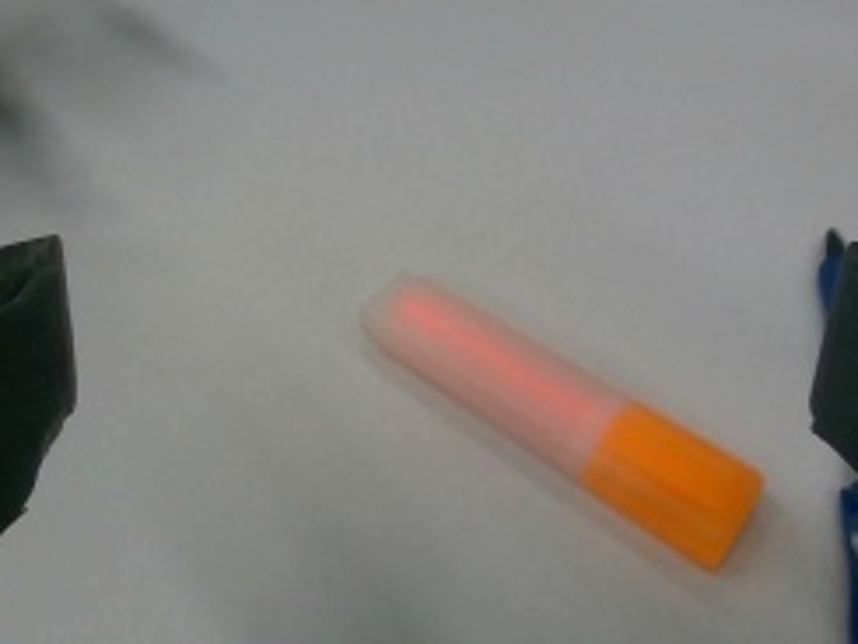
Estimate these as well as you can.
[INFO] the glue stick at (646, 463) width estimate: 2.5 cm
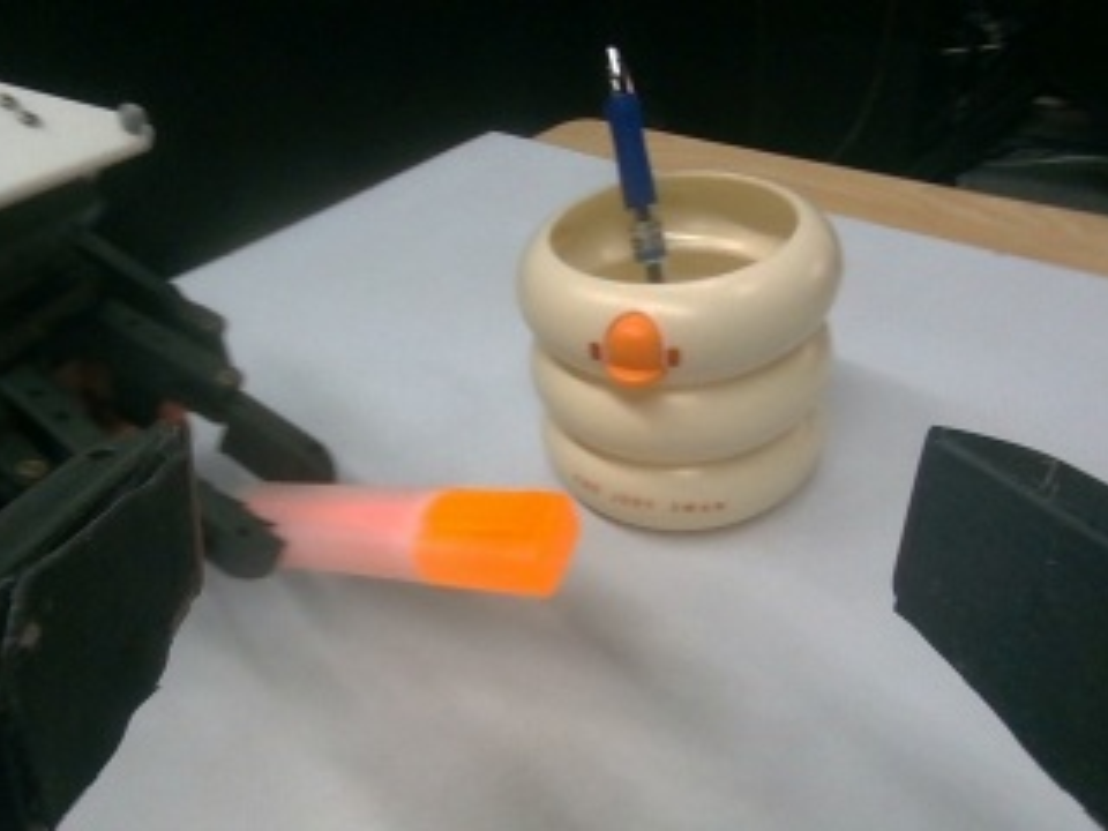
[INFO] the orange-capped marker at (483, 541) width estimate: 2.3 cm
